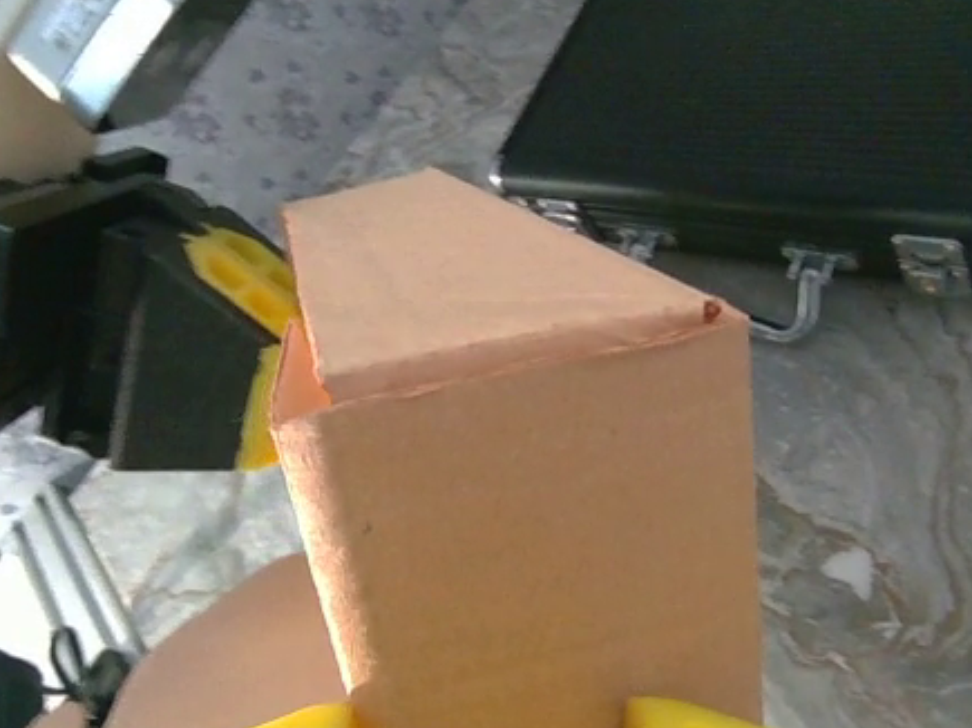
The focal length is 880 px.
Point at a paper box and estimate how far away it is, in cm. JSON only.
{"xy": [512, 425], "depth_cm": 7.9}
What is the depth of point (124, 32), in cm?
17.3
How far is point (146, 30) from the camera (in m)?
0.172
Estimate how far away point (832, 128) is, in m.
0.380
